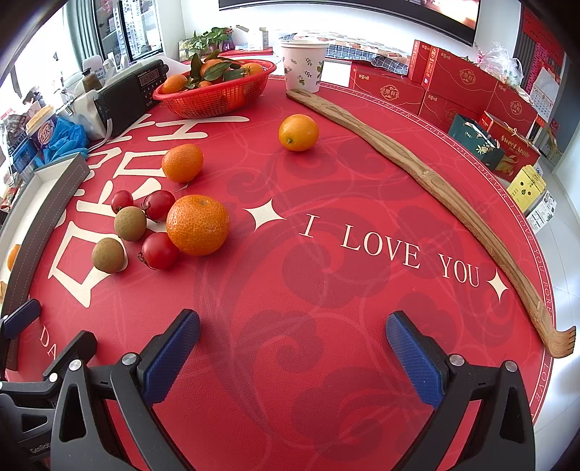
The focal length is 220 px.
point (178, 364) depth (from camera) (cm): 8.1
estimated 3D distance, point (405, 294) to point (318, 169) (cm): 11.9
camera range to point (224, 345) (cm): 10.6
point (139, 360) depth value (cm): 6.3
